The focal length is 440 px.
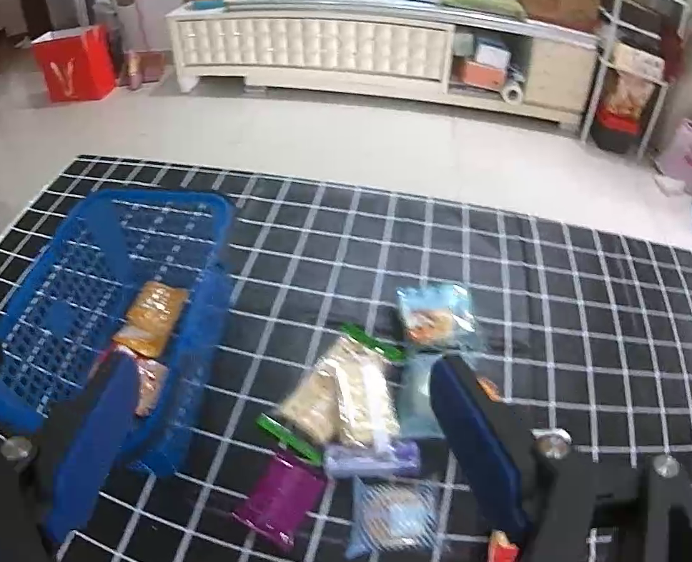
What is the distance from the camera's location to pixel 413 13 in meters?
1.33

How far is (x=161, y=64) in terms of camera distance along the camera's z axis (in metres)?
1.86

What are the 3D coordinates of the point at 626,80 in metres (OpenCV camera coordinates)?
(1.102, -0.712, 1.285)

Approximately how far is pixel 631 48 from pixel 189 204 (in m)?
1.62

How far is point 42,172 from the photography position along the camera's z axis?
52.85 inches

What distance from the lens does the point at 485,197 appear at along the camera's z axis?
1.28 meters

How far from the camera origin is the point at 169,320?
438 millimetres

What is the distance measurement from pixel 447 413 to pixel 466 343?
31.2cm

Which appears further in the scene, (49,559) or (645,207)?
(645,207)

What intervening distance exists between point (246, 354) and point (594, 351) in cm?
38.0

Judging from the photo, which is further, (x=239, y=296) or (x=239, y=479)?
(x=239, y=296)

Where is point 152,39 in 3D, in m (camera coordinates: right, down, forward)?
(-0.962, -1.233, 1.828)

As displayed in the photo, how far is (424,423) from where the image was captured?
0.36 m

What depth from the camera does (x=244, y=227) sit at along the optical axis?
21.35 inches

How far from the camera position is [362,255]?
519 mm

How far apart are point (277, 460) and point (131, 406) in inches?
11.00

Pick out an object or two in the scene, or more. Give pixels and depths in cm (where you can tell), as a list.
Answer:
- purple foil packet (279, 498): 32.7 cm
- blue plastic mesh basket (111, 326)

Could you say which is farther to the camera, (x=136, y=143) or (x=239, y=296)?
(x=136, y=143)
